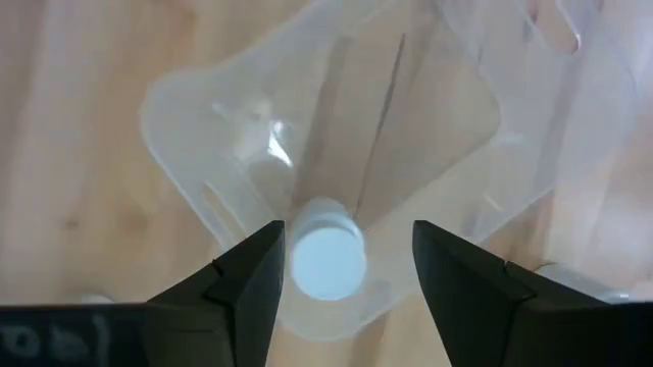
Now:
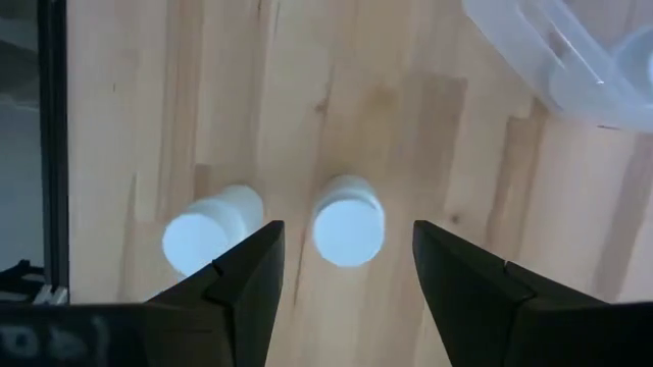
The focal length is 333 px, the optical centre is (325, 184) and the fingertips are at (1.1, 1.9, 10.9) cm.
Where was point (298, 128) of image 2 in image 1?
[45, 241]
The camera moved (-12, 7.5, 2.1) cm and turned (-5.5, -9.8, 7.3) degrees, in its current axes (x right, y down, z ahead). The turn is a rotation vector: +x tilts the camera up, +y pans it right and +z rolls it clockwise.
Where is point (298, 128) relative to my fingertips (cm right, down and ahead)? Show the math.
Same point in image 1: (45, 241)
Lens distortion: small
Corrected for the turn = (45, 241) rotated by (5.5, 9.8, -7.3) degrees = (140, 231)
Shift in x = 140 - 298 = -158 px
Pixels from centre = 140 - 325 = -185 px
Depth = (focal length × move right - pixels from centre × move ahead) / shift = (333 × (-12) - (-185) × 2.1) / (-158) = (-3996 - (-388.5)) / (-158) = -3607.5 / (-158) = 22.8 cm
Right of the camera = (x - centre x) × depth / focal length = (298 - 325) × 22.8 / 333 = -1.8 cm
Down from the camera = (y - centre y) × depth / focal length = (128 - 184) × 22.8 / 333 = -3.8 cm
From the fingertips = (right, down, depth) - fingertips = (-1.8, -3.8, 22.8) - (1.1, 1.9, 10.9) = (-2.9, -5.7, 11.9) cm
Between the fingers? no
